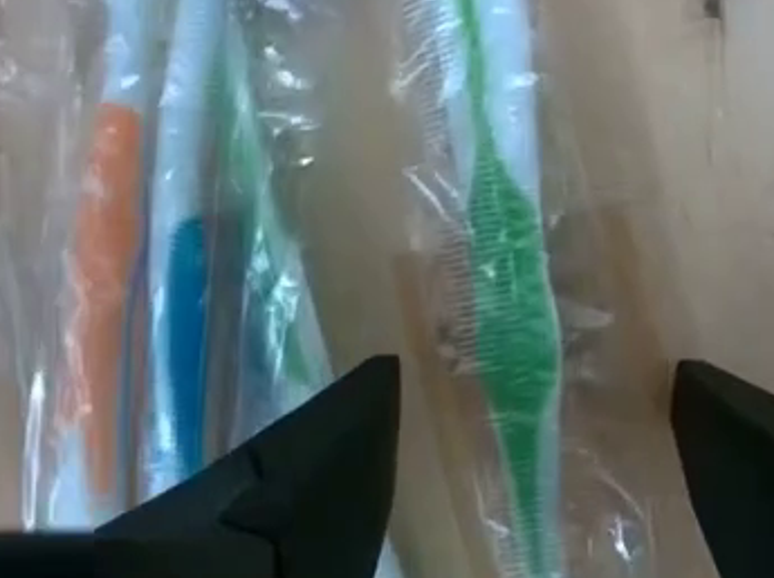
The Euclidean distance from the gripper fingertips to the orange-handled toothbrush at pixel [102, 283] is 7.1 centimeters.
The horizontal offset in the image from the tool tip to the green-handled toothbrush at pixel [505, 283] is 0.6 centimeters left.
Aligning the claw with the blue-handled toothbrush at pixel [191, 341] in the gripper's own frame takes 5.4 centimeters left and 0.5 centimeters up.
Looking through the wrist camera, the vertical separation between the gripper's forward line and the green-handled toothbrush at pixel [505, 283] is 1.5 centimeters up.
